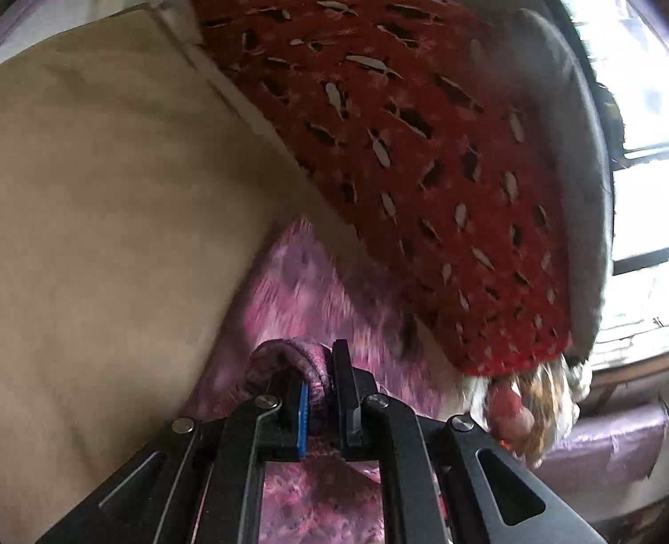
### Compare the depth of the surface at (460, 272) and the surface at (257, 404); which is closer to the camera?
I'd say the surface at (257, 404).

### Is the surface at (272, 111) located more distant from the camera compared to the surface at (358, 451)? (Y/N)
Y

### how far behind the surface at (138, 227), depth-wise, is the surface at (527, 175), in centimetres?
Around 13.0 cm deeper.

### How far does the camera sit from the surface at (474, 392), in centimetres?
Approximately 78.8 cm.

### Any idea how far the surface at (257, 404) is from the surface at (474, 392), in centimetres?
The distance is about 94.7 cm.

